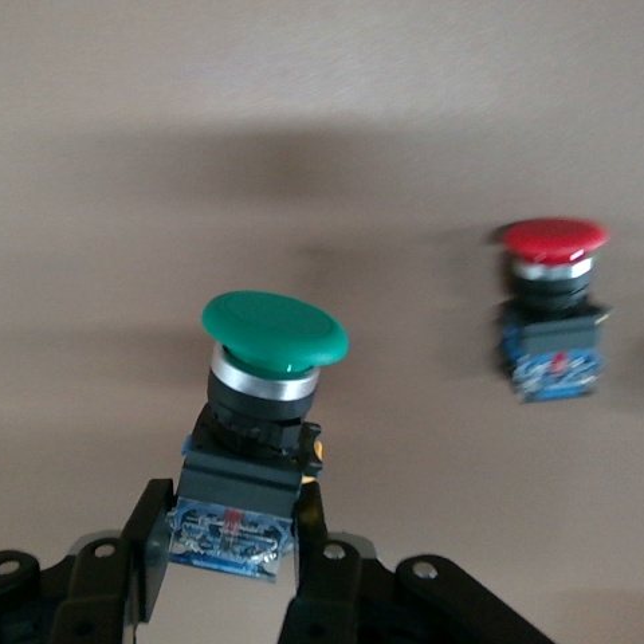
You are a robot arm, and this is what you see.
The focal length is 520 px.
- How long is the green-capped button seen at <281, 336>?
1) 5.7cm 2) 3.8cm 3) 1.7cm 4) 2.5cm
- 2
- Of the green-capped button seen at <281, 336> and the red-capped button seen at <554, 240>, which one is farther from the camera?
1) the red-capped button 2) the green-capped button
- 1
